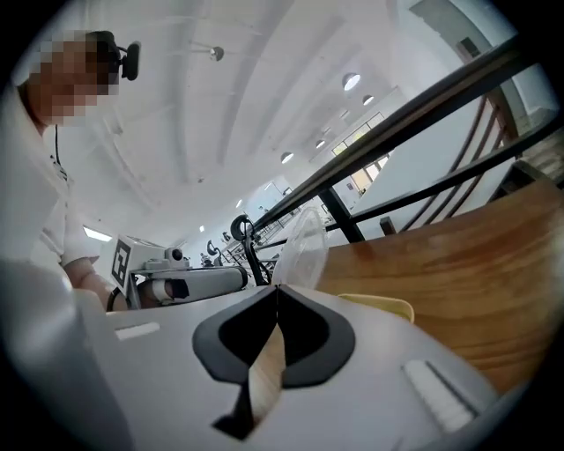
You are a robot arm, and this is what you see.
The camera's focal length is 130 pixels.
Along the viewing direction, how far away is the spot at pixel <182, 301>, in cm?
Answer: I'd estimate 12.0 centimeters.
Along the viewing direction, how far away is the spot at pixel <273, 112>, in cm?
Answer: I'd estimate 394.4 centimeters.
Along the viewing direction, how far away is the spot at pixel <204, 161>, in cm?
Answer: I'd estimate 417.7 centimeters.
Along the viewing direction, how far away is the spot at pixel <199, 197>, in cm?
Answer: I'd estimate 472.9 centimeters.
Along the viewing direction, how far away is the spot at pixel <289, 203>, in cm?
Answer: I'd estimate 79.5 centimeters.
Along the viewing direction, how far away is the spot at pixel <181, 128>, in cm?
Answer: I'd estimate 249.2 centimeters.
